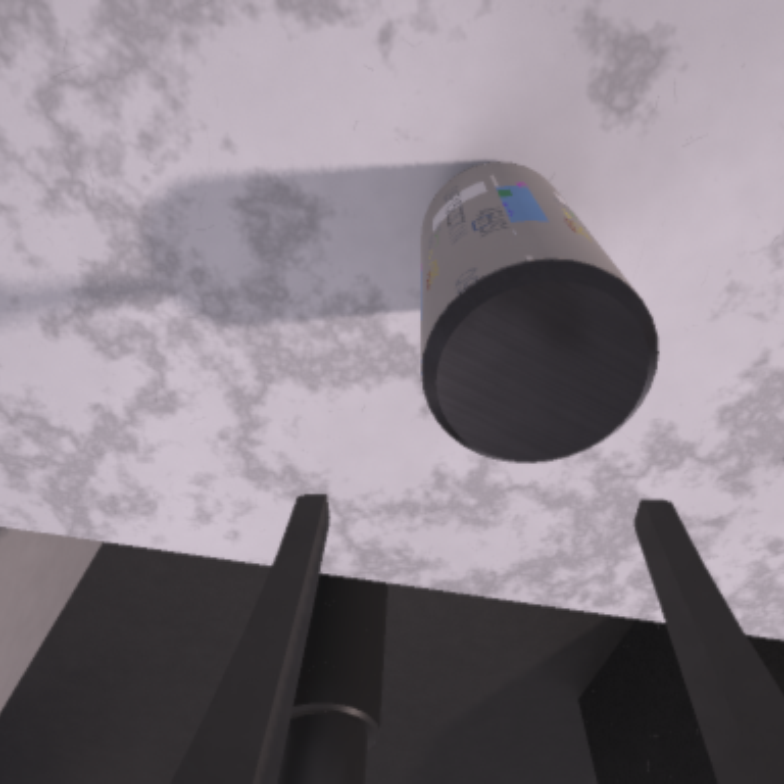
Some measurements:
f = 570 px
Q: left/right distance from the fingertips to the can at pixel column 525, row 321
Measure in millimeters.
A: Right 12mm.
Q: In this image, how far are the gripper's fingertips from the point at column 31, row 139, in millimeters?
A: 240mm.
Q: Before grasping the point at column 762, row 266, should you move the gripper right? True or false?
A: True.
